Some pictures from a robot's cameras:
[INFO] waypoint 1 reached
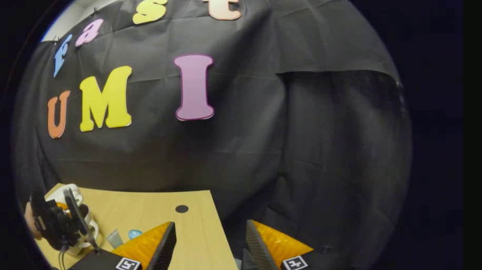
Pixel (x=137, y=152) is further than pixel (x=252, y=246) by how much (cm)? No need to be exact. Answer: 48cm
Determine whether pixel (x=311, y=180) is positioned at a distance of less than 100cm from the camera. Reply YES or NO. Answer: YES
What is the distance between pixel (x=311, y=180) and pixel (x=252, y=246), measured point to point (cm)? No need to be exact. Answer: 65cm
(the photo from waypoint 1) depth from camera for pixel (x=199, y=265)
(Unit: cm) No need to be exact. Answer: 25cm
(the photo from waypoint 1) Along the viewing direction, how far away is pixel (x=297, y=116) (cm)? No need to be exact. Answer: 72cm
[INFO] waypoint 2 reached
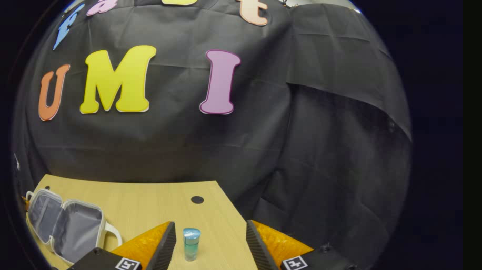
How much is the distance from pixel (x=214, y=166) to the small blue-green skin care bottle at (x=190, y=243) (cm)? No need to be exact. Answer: 50cm
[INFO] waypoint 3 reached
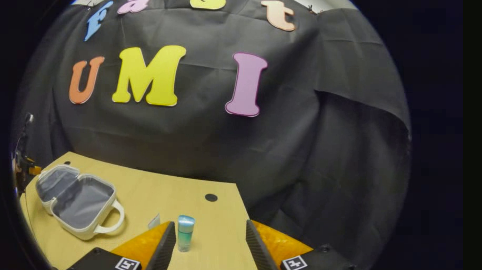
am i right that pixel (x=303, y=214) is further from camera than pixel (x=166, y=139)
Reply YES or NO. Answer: YES
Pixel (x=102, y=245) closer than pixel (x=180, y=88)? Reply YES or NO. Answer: YES
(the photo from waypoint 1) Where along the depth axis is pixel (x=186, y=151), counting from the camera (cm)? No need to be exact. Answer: 65cm
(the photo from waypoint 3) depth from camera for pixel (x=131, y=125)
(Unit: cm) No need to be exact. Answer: 59cm
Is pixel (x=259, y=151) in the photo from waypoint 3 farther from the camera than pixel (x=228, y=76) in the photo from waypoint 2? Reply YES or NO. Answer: YES
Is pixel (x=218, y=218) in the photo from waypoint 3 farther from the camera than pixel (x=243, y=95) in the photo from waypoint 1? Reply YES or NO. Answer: NO
